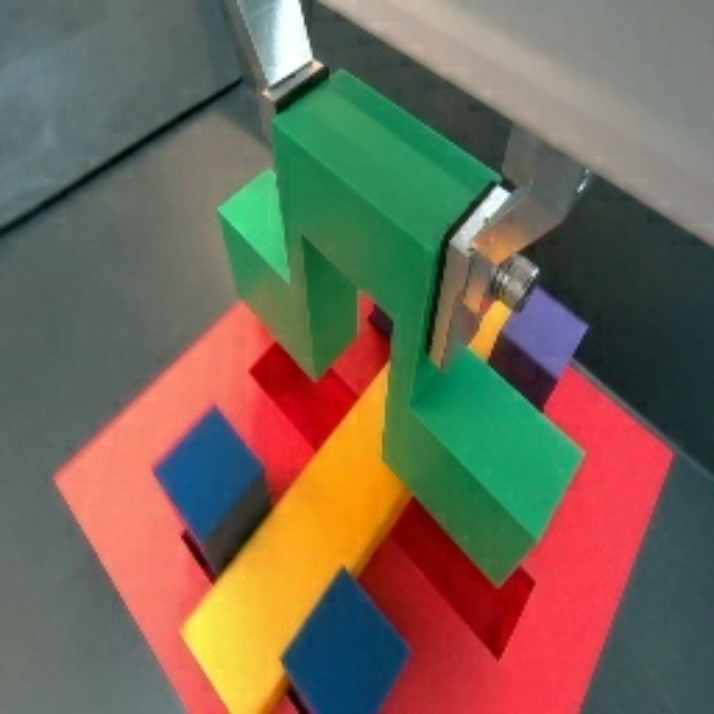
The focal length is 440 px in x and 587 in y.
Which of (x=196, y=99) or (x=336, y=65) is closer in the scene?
(x=336, y=65)

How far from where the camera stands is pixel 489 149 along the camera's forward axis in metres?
0.324

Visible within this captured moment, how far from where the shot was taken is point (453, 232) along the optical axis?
0.112m

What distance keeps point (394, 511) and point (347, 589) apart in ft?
0.182

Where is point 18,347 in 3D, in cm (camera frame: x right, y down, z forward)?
(-23.7, -0.5, 30.9)

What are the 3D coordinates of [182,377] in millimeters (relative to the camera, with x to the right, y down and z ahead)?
(-92, 9, 241)

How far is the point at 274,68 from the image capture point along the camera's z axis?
133 mm

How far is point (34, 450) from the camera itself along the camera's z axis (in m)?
0.276

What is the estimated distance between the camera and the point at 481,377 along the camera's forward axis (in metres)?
0.157

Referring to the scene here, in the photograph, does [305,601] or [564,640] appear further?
[564,640]

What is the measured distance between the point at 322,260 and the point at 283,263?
0.075 ft

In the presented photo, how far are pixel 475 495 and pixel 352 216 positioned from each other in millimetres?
80

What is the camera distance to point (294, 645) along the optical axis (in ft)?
0.448

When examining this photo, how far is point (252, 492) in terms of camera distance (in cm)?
16.4

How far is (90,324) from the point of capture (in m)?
0.320

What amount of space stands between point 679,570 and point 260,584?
255mm

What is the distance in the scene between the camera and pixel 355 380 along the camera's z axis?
24.7cm

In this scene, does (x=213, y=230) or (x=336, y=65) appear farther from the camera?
(x=336, y=65)

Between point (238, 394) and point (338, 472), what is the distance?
0.078m

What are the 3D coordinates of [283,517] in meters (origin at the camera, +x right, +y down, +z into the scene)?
(-0.027, 0.050, 0.179)

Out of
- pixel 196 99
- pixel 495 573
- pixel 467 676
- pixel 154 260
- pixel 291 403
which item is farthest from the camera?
pixel 196 99

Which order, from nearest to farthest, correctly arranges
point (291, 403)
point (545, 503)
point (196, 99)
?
point (545, 503)
point (291, 403)
point (196, 99)

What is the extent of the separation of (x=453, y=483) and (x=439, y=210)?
75 mm
